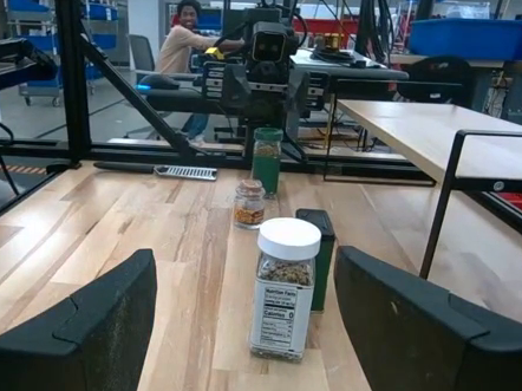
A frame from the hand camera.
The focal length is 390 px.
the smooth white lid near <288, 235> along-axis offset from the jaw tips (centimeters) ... 15
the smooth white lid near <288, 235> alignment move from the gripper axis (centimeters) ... 4 right, then 6 down
